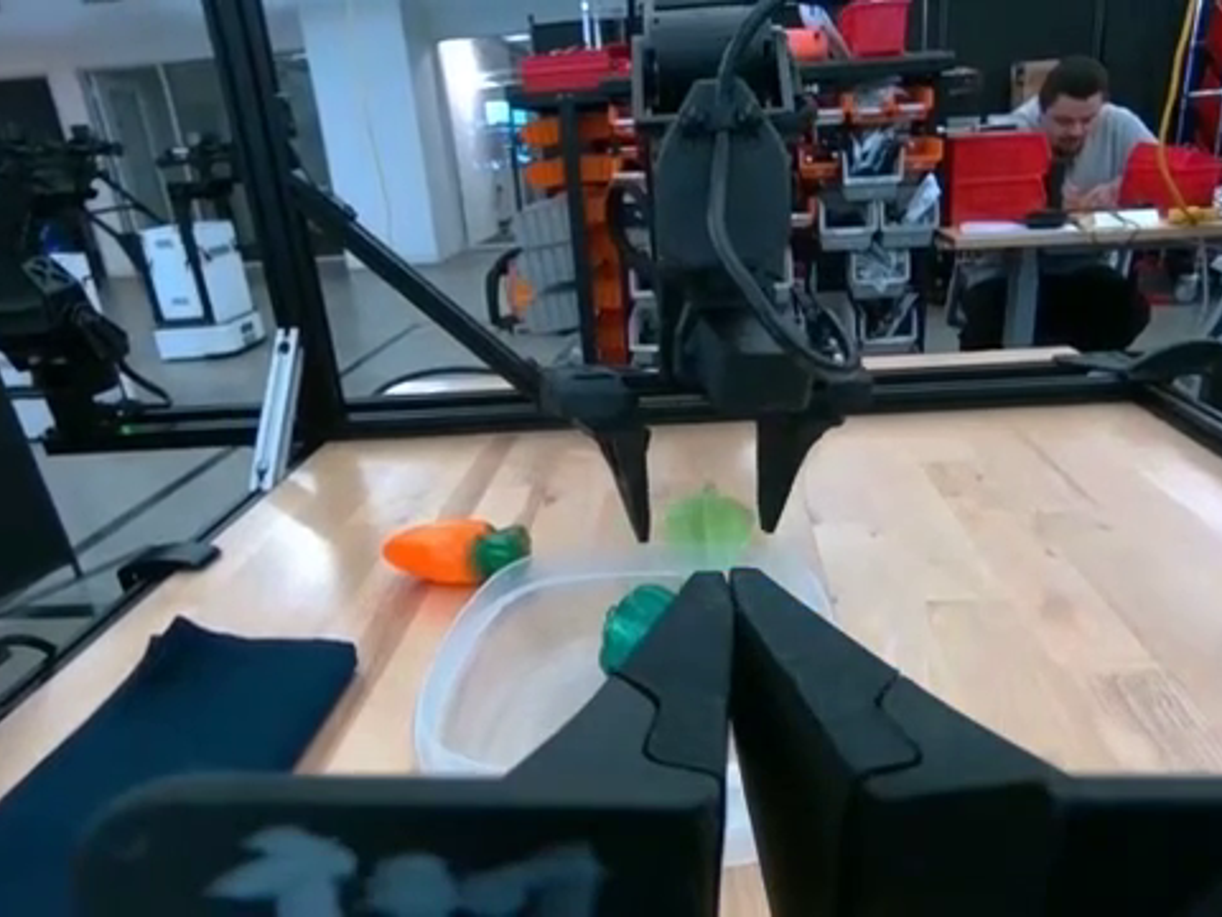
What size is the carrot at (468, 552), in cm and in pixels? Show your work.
Actual span ≈ 9.4 cm
Endpoints: (383, 552), (528, 552)
Span in pixels = 528 − 383 = 145 px
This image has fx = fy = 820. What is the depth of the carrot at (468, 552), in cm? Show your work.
Distance from the camera = focal length × actual span / span in pixels = 820 × 9.4 / 145 = 53.2 cm
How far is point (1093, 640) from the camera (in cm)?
41.9
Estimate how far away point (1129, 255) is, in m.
2.636
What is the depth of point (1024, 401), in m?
0.769
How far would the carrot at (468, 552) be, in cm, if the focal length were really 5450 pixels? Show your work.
Distance from the camera = focal length × actual span / span in pixels = 5450 × 9.4 / 145 = 353.3 cm
